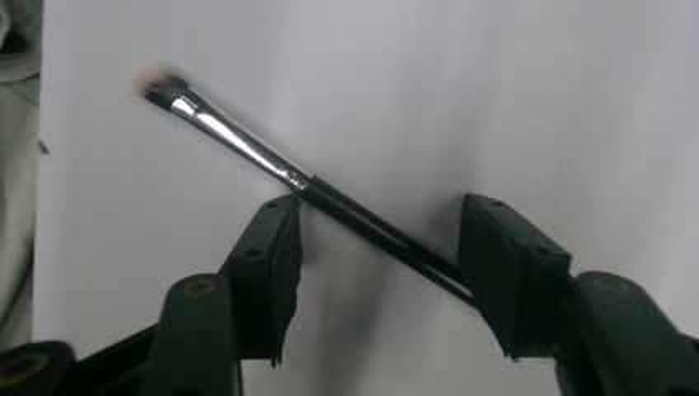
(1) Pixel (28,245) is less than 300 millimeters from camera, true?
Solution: Yes
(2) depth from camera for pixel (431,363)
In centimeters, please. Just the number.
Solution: 12
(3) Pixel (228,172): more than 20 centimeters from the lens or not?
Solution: No
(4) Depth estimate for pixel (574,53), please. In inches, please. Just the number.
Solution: 4
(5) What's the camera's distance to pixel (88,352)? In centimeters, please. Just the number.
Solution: 12
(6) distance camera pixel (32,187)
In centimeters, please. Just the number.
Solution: 15
